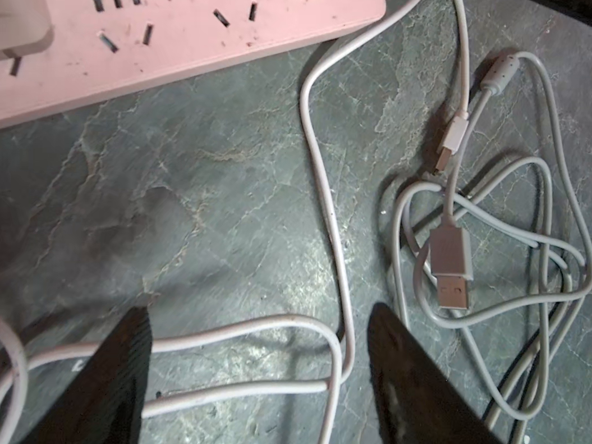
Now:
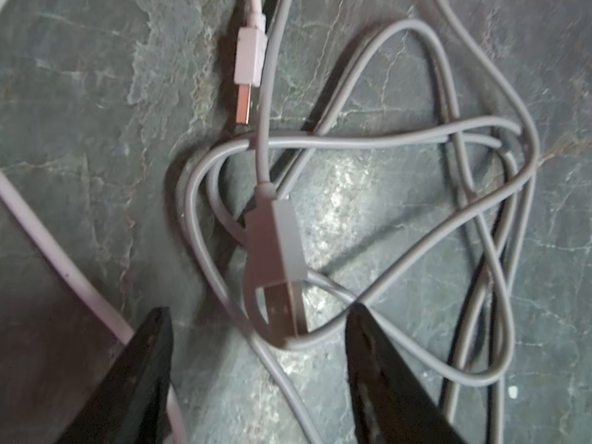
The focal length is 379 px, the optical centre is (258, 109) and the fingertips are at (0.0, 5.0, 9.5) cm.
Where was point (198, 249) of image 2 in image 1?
[394, 237]
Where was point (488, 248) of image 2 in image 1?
[543, 328]
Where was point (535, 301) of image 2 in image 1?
[556, 385]
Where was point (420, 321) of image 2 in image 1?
[486, 356]
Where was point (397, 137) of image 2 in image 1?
[512, 228]
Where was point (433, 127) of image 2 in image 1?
[534, 233]
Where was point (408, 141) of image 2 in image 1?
[515, 234]
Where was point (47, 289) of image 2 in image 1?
[306, 217]
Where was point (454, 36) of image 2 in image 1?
[559, 182]
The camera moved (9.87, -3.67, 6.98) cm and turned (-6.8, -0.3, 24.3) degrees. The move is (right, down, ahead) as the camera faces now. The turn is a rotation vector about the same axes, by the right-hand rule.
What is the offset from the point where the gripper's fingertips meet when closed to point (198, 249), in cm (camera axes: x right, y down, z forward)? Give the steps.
In image 1: (394, 237)
Lens distortion: small
Without the rotation = (394, 237) rotated by (6.8, 0.3, -24.3) degrees = (424, 125)
Disparity in x = 424 - 198 = 226 px
Pixels from centre = 424 - 258 = 166 px
Depth = (focal length * move right - pixels from centre * move ahead) / disparity = (379 * 9.87 - 166 * 6.98) / 226 = (3740.73 - 1158.68) / 226 = 2582.05 / 226 = 11.4 cm
Right of the camera ~ -1.8 cm
Down from the camera ~ 3.9 cm
Offset = (right, down, depth) - fingertips = (-1.8, 3.9, 11.4) - (0.0, 5.0, 9.5) = (-1.8, -1.1, 1.9) cm
Is that point where the fingertips would close? no
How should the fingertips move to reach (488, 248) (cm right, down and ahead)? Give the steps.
In image 1: (543, 328)
Lens distortion: small
Without the rotation = (543, 328) rotated by (6.8, 0.3, -24.3) degrees = (588, 145)
Disparity in y = 145 - 248 = -103 px
Pixels from centre = 145 - 109 = 36 px
Depth = (focal length * move down - pixels from centre * move ahead) / disparity = (379 * (-3.67) - 36 * 6.98) / (-103) = (-1390.93 - 251.28) / (-103) = -1642.21 / (-103) = 15.9 cm
Right of the camera ~ 9.7 cm
Down from the camera ~ 5.5 cm
Offset = (right, down, depth) - fingertips = (9.7, 5.5, 15.9) - (0.0, 5.0, 9.5) = (9.7, 0.5, 6.4) cm
Is that point where the fingertips would close? no
